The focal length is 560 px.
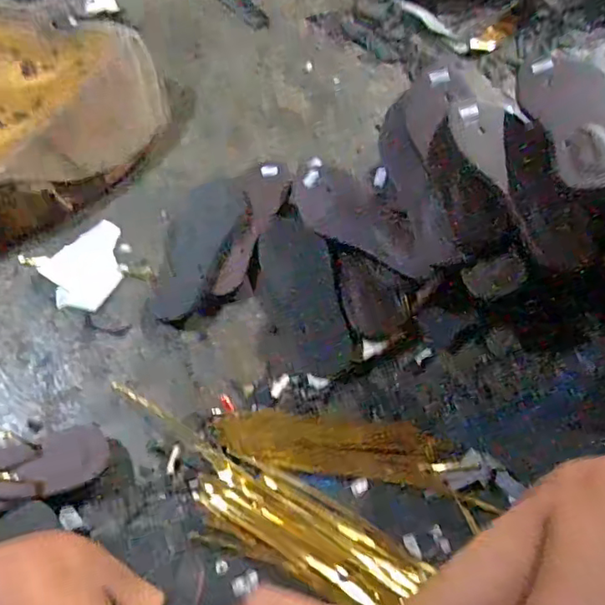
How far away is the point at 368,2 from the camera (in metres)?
1.12

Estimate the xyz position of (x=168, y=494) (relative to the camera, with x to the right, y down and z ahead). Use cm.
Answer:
(-14.9, 21.2, 62.4)

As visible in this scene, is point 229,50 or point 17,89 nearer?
point 17,89

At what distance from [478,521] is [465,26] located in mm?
891

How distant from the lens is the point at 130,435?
66.4 cm

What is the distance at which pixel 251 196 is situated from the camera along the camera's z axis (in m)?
0.83

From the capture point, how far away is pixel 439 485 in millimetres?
615

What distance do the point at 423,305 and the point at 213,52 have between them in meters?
0.64

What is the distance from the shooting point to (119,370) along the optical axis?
2.304 ft

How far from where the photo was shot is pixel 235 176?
0.85 meters

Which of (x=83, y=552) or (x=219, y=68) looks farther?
(x=219, y=68)

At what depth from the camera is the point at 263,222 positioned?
0.80 meters

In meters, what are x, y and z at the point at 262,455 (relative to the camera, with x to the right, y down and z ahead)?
(-0.045, 0.175, 0.645)

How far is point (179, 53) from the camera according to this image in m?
1.01

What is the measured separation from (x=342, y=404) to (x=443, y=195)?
0.28 m

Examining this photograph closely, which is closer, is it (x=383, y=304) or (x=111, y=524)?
(x=111, y=524)

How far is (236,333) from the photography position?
733 mm

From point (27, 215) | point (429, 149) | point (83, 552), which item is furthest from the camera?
point (27, 215)

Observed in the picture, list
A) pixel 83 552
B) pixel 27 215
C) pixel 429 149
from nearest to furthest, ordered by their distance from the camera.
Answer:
pixel 83 552
pixel 429 149
pixel 27 215

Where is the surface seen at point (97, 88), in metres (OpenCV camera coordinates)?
(-0.297, -0.310, 0.814)

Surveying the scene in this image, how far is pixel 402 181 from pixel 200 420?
0.39 m

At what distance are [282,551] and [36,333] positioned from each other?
41.8cm

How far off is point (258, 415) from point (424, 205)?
1.075ft
